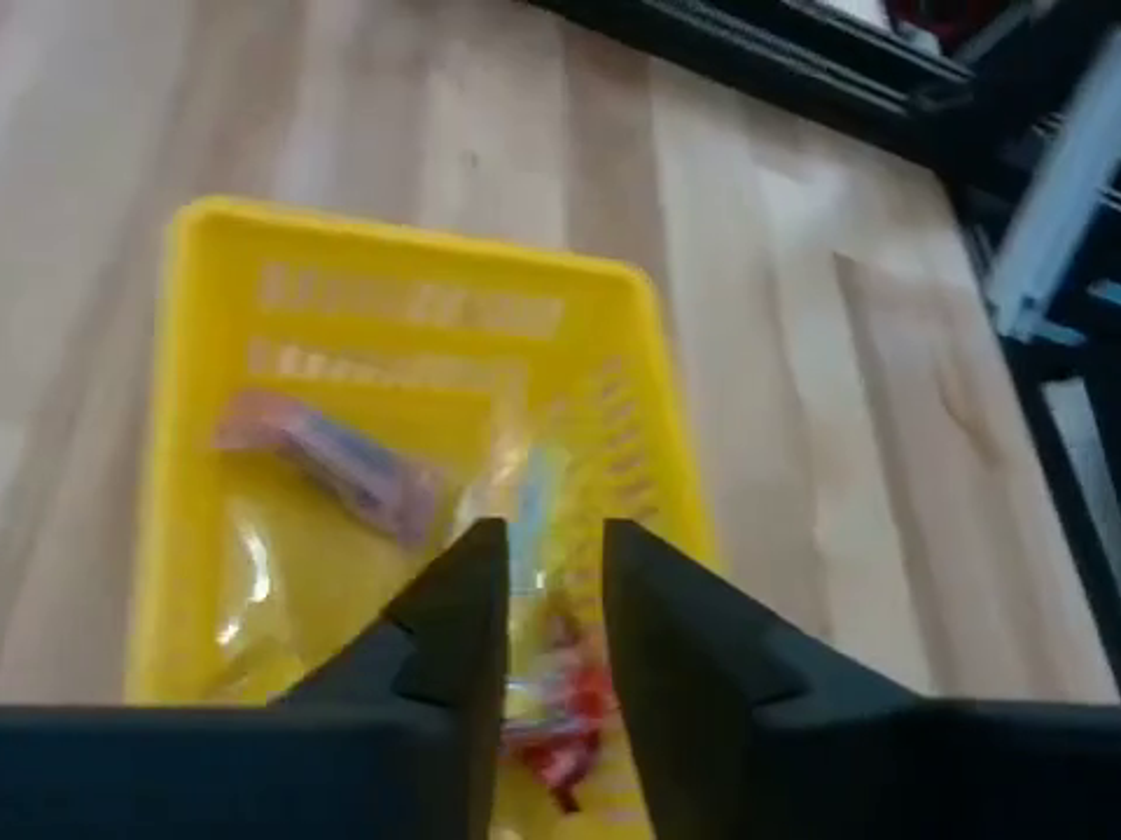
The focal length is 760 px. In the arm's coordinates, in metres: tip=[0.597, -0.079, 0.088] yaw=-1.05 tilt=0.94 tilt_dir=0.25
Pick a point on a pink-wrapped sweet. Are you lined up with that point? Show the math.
Pink-wrapped sweet: at (328, 463)
Where the gripper would land, going straight down: (406, 688)
Offset right in the picture ~ -0.028 m
Offset up in the picture ~ 0.047 m
Picture right, in the arm's axes = (cos(yaw), sin(yaw)) = (cos(-1.05), sin(-1.05)) = (0.498, -0.867)
Picture up, in the arm's axes = (-sin(yaw), cos(yaw)) = (0.867, 0.498)
Move = offset right * picture right + offset up * picture up = -0.028 * (0.498, -0.867) + 0.047 * (0.867, 0.498) = (0.027, 0.048) m
New position = tip + move = (0.597, -0.079) + (0.027, 0.048) = (0.624, -0.031) m
Length of the move = sqrt(0.027**2 + 0.048**2) = 0.055 m
Lined up (within 0.02 m)? 0.055 >= 0.02, so no
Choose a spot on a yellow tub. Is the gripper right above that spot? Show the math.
Yellow tub: at (223, 421)
Where the gripper would land, going straight down: (406, 688)
Offset right in the picture ~ -0.053 m
Offset up in the picture ~ 0.051 m
Picture right, in the arm's axes = (cos(yaw), sin(yaw)) = (cos(-1.05), sin(-1.05)) = (0.498, -0.867)
Picture up, in the arm's axes = (-sin(yaw), cos(yaw)) = (0.867, 0.498)
Move = offset right * picture right + offset up * picture up = -0.053 * (0.498, -0.867) + 0.051 * (0.867, 0.498) = (0.018, 0.071) m
New position = tip + move = (0.597, -0.079) + (0.018, 0.071) = (0.615, -0.008) m
Length of the move = sqrt(0.018**2 + 0.071**2) = 0.073 m
Lined up (within 0.02 m)? 0.073 >= 0.02, so no
